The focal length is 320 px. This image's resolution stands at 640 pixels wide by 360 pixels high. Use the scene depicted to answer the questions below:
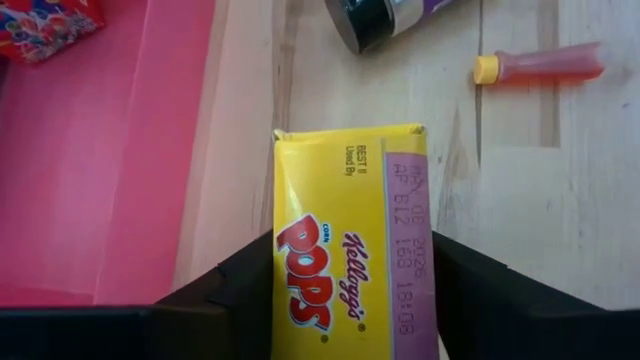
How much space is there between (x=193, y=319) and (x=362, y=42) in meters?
0.18

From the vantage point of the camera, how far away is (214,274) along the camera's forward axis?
0.07 meters

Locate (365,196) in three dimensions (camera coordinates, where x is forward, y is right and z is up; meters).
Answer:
(0.074, 0.010, -0.003)

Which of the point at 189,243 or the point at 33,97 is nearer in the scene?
the point at 189,243

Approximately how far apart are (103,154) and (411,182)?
9.55 inches

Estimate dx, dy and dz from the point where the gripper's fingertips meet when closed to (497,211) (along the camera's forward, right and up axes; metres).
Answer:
(0.077, 0.091, 0.003)

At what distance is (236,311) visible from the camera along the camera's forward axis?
61 mm

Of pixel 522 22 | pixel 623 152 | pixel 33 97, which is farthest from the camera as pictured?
pixel 33 97

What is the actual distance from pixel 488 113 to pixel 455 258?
147 millimetres

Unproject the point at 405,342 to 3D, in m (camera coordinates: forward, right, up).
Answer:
(0.070, 0.018, -0.035)

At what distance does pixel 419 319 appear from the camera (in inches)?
2.81

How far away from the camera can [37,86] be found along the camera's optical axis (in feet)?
0.82

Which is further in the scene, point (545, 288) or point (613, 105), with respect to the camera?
point (613, 105)

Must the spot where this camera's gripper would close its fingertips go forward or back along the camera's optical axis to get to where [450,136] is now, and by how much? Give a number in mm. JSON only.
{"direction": "forward", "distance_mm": 88}

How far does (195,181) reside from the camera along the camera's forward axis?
22.0 centimetres

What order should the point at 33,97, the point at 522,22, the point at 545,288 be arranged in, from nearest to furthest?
the point at 545,288
the point at 522,22
the point at 33,97

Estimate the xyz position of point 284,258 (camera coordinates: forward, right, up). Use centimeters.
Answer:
(7.7, -0.9, -1.8)

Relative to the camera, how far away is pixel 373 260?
0.236ft

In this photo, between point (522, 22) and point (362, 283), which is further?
point (522, 22)

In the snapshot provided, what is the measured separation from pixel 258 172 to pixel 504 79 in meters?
0.16

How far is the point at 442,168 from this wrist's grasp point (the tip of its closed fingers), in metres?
0.11

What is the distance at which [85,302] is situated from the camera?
213mm

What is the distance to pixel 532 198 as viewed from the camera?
7.28 inches

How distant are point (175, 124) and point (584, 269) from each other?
0.25 metres

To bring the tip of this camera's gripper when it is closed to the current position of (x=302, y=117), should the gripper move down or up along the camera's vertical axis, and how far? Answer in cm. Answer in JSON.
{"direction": "up", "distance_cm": 6.3}

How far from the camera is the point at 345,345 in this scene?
71 mm
